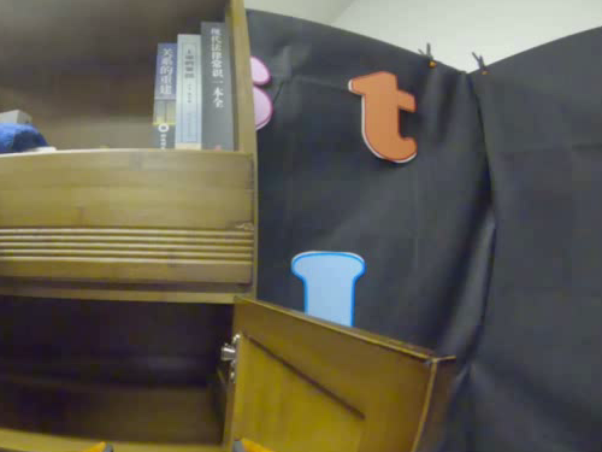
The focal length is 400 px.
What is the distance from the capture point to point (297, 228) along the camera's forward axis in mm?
804

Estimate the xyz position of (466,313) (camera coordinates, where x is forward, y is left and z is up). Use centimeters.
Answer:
(90.4, -43.6, -22.2)

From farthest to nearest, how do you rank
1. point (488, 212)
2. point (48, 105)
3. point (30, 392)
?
point (488, 212)
point (48, 105)
point (30, 392)

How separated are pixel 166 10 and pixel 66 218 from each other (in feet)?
1.742

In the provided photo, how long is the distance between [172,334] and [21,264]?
37.8cm

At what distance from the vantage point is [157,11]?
0.584m

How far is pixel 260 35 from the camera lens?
939mm

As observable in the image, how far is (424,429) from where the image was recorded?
9.2 cm

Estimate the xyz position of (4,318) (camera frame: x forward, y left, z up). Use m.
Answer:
(0.514, 0.517, -0.176)

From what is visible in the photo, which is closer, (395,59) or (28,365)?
(28,365)

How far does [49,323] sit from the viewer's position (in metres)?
0.543

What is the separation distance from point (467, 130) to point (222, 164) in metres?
0.917

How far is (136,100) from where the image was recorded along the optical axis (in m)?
0.733

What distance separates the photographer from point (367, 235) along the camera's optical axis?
0.850m

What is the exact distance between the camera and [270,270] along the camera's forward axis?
76.6 cm

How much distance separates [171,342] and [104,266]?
363 mm

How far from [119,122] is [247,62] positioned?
0.409 meters

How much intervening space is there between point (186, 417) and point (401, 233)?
643mm

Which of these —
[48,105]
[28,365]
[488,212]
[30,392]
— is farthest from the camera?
[488,212]

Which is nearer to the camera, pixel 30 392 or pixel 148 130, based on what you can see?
pixel 30 392

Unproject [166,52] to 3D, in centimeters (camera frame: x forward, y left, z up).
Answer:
(53.3, 18.2, 31.9)

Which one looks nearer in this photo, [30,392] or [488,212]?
[30,392]

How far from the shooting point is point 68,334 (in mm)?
550
